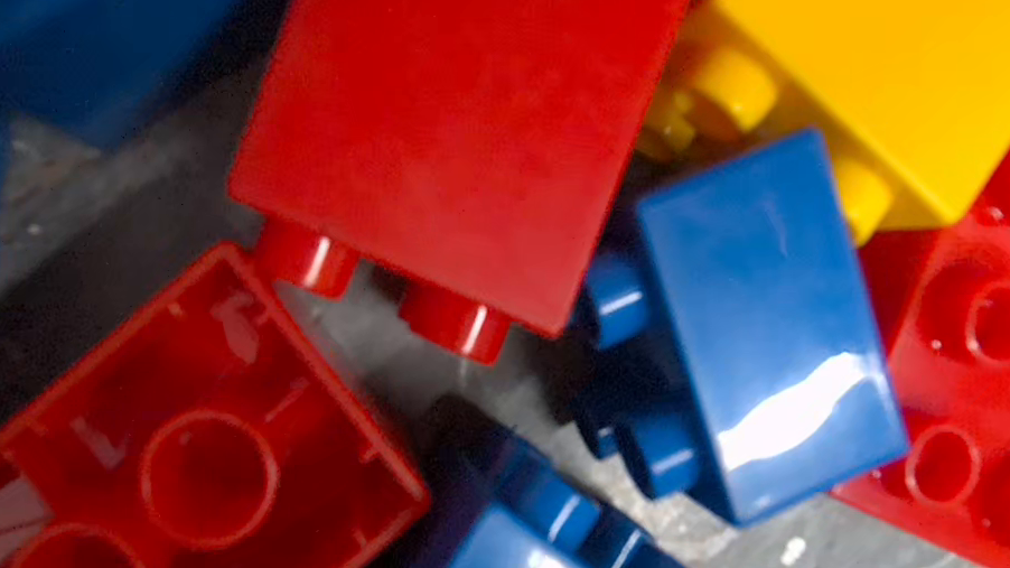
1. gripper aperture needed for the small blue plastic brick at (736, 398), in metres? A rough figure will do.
0.03
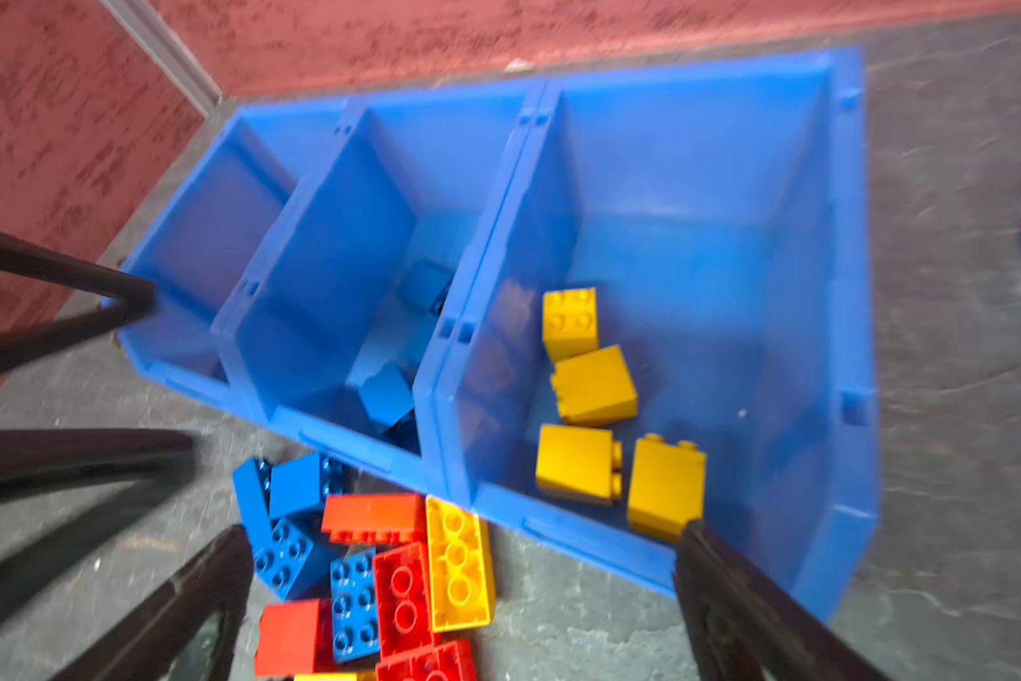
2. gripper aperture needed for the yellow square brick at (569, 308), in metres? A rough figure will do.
0.03
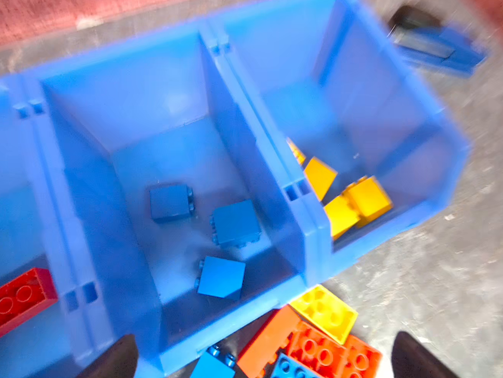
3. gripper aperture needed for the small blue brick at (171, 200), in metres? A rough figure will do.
0.04
